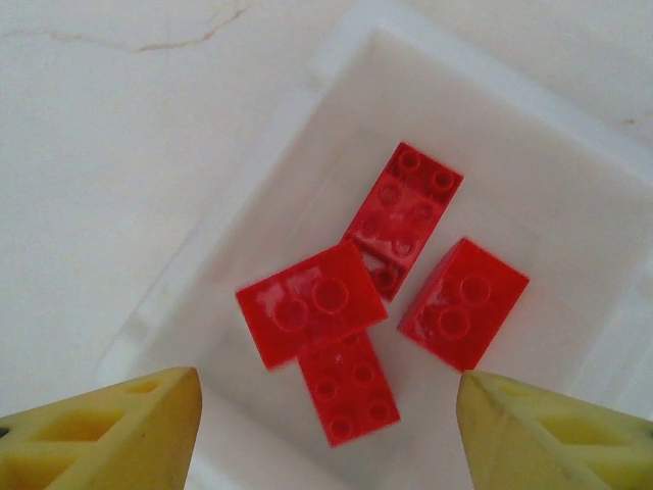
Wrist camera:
Is the red lego at (461, 306) closest to the left or right edge of the photo?
A) left B) right
B) right
Turning the photo upside down by flipping it top to bottom, on which side would the red lego at (461, 306) appear, right or left?
A) right B) left
A) right
